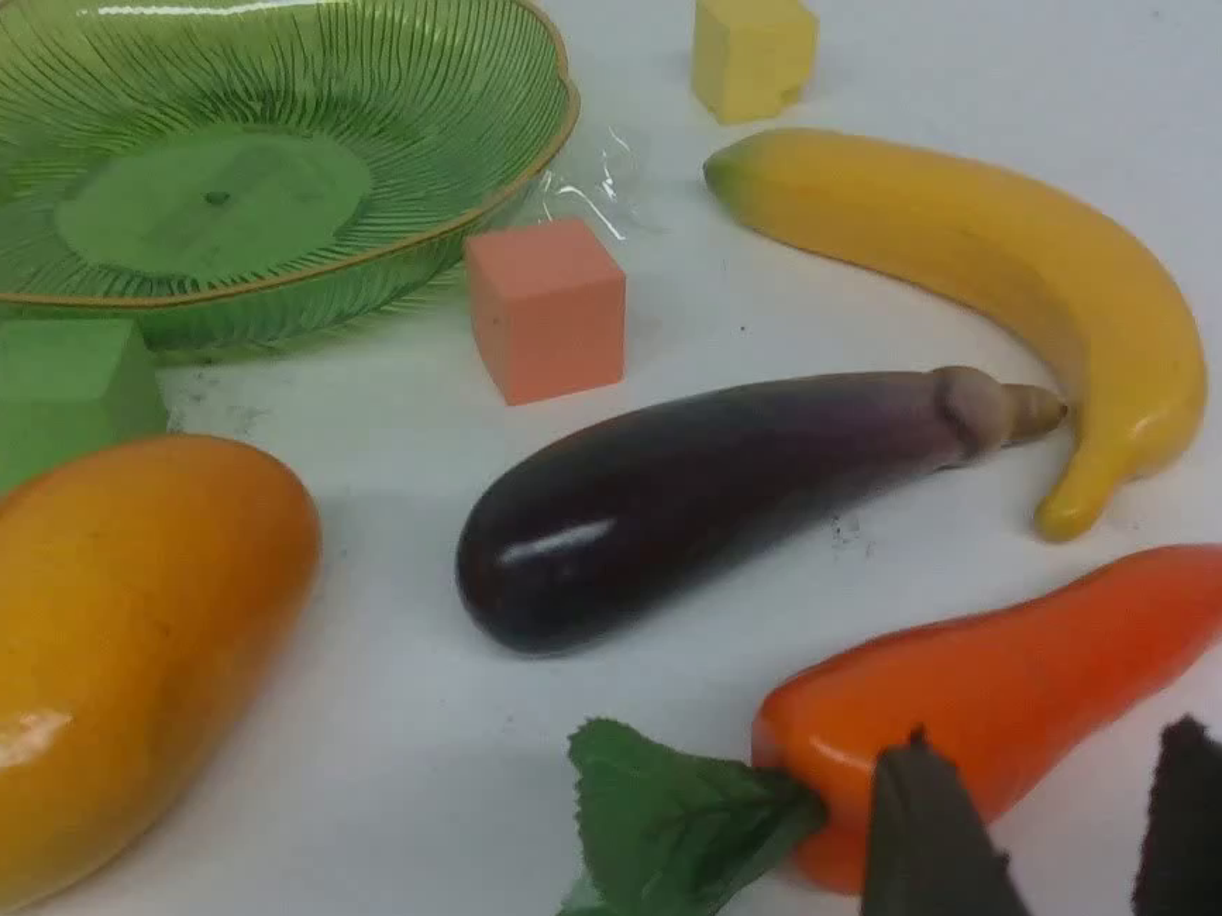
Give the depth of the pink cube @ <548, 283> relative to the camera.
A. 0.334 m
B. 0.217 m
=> A.
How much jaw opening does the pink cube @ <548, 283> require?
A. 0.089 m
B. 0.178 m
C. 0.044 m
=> C.
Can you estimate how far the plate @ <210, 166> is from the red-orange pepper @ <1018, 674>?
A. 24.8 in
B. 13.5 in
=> B.
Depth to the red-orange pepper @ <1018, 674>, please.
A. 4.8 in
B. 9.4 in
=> B.
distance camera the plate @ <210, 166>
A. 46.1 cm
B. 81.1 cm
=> A.
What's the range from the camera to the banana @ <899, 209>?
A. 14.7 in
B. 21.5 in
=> A.
